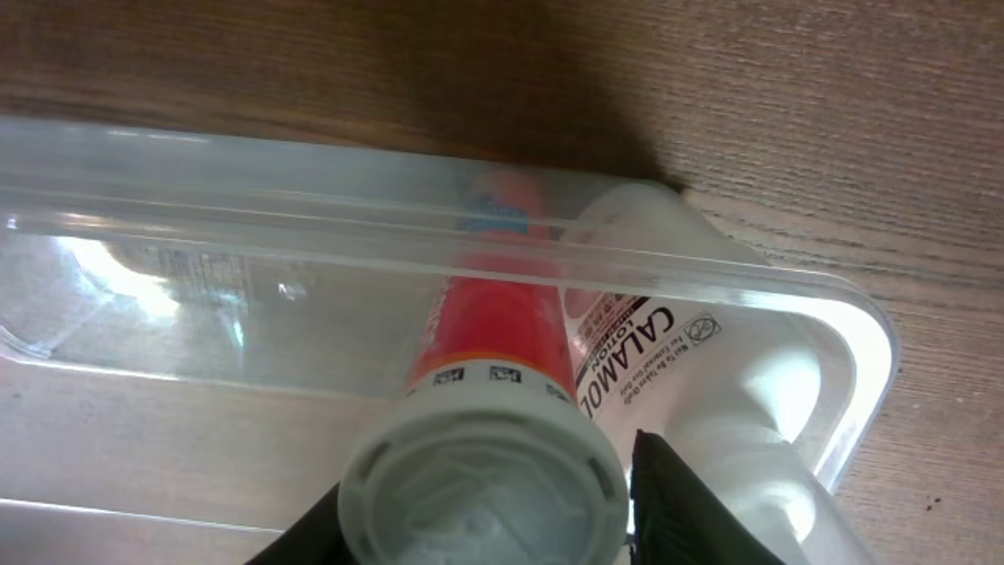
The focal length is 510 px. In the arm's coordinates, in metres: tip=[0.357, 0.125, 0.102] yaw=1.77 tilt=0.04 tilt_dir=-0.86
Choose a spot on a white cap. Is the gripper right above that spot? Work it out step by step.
White cap: at (482, 484)
Going straight down, the gripper lands at: (510, 244)
Offset right in the image ≈ -0.001 m
Offset up in the image ≈ 0.026 m (as if seen from straight overhead; perspective puts the point's pixel below the landing spot)
Image right, in the arm's axes = (cos(yaw), sin(yaw)) = (cos(1.77), sin(1.77)) = (-0.198, 0.980)
Image up, in the arm's axes = (-sin(yaw), cos(yaw)) = (-0.980, -0.198)
Move = offset right × image right + offset up × image up = -0.001 × (-0.198, 0.980) + 0.026 × (-0.980, -0.198) = (-0.025, -0.006) m
Target = tip + move = (0.357, 0.125) + (-0.025, -0.006) = (0.332, 0.119) m
Length of the move = √((-0.025)² + (-0.006)²) = 0.026 m
Lined up (within 0.02 m)? 0.026 ≥ 0.02, so no
